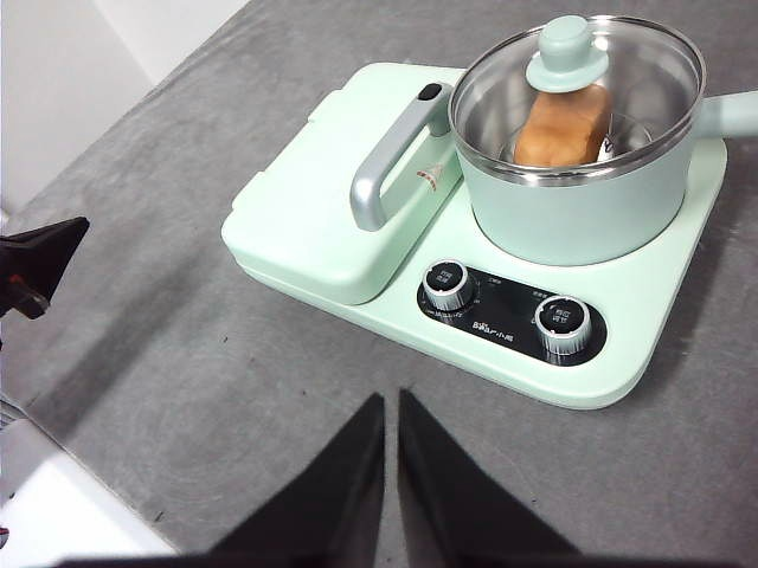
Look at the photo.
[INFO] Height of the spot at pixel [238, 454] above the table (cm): 0.0
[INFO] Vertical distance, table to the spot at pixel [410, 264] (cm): 5.6
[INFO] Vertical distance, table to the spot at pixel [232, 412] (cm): 0.0
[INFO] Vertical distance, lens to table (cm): 37.3
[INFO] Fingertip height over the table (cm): 26.2
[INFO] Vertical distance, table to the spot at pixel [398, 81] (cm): 9.0
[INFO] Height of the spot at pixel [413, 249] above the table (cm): 5.7
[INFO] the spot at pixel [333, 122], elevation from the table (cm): 8.8
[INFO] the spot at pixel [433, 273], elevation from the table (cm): 7.5
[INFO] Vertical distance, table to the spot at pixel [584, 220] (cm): 10.3
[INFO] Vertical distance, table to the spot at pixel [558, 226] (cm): 9.9
